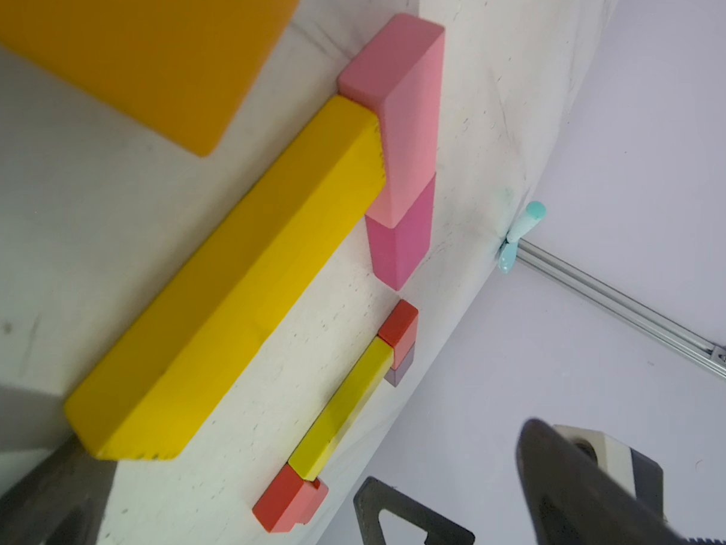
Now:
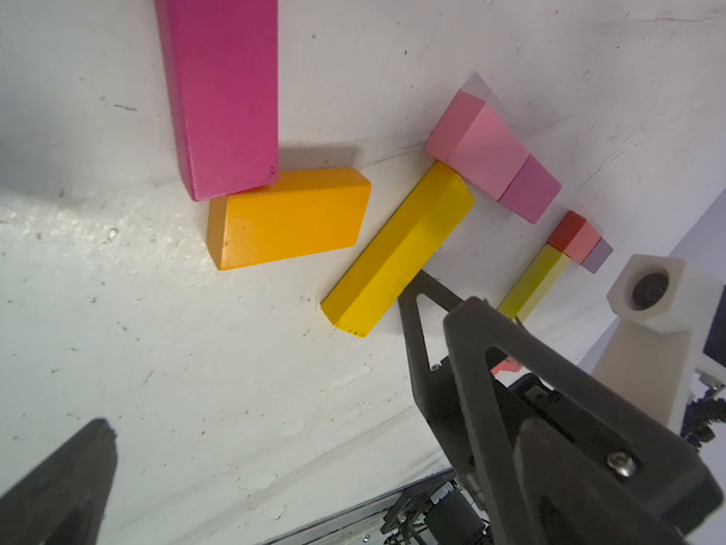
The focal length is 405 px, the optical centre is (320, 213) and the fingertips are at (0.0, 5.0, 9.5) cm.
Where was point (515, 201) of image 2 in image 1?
[401, 245]
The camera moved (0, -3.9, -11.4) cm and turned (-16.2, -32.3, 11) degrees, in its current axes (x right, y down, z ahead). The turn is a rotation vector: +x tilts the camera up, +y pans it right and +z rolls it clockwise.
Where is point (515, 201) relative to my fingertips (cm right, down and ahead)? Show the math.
In image 1: (401, 245)
Lens distortion: small
With the camera's turn undone = (401, 245) rotated by (16.2, 32.3, -11) degrees = (707, 65)
Disparity in x = 707 - 515 = 192 px
Pixels from centre = 707 - 320 = 387 px
Depth = (focal length * move right - pixels from centre * move ahead) / disparity = (405 * 0 - 387 * (-11.4)) / 192 = (0 - (-4411.8)) / 192 = 4411.8 / 192 = 23.0 cm
Right of the camera = (x - centre x) * depth / focal length = (515 - 320) * 23.0 / 405 = 11.1 cm
Down from the camera = (y - centre y) * depth / focal length = (201 - 213) * 23.0 / 405 = -0.7 cm
From the fingertips = (right, down, depth) - fingertips = (11.1, -0.7, 23.0) - (0.0, 5.0, 9.5) = (11.1, -5.7, 13.5) cm
Between the fingers? no
